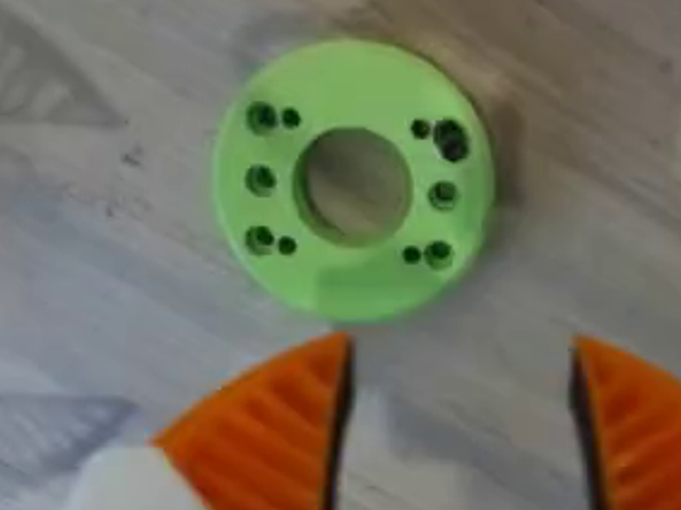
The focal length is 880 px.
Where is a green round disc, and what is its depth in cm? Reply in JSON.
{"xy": [345, 85], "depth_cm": 26.4}
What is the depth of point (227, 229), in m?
0.282
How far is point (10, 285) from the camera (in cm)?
31.1
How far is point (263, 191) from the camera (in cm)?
28.1
